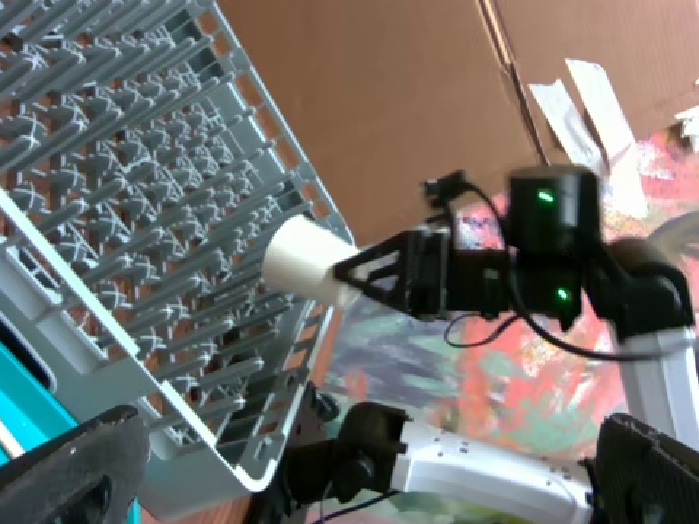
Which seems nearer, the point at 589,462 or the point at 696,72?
the point at 589,462

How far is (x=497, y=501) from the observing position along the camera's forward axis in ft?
1.528

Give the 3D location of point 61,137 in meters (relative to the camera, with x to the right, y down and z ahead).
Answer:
(-0.235, -0.102, 0.395)

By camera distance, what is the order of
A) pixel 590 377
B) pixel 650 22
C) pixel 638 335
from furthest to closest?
pixel 590 377 → pixel 650 22 → pixel 638 335

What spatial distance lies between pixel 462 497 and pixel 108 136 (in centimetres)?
52.6

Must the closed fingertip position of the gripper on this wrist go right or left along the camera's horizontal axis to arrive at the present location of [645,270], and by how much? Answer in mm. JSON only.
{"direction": "right", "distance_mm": 227}

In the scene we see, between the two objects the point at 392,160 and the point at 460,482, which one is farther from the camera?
the point at 392,160

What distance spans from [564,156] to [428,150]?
0.815ft

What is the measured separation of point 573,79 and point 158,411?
2.619 feet

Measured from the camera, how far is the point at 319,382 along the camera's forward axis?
0.746 m

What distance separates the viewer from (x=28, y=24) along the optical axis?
1.580ft

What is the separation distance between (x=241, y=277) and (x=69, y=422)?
0.913 ft

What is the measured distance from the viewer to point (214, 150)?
673mm

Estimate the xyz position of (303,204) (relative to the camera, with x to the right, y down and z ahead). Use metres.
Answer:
(-0.074, -0.094, 0.781)

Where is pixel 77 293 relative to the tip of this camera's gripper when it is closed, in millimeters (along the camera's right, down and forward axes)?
(-182, -13, 224)

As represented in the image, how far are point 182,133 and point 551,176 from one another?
46.2 cm

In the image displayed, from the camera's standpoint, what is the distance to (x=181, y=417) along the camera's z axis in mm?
359

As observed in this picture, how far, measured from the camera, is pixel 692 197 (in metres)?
0.889

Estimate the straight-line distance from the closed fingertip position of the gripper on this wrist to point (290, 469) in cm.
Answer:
46.5

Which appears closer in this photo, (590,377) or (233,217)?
(233,217)

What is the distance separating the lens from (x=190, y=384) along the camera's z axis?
0.481 meters

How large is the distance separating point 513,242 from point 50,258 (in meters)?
0.341

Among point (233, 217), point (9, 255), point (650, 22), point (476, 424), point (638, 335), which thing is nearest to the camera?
point (9, 255)

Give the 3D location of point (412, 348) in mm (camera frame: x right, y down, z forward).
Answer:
(161, 219, 1191)

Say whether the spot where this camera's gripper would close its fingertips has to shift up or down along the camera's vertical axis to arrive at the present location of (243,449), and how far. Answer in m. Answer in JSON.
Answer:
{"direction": "down", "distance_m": 0.143}

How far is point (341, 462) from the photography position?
0.475 metres

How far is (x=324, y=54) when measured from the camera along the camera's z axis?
84.0 cm
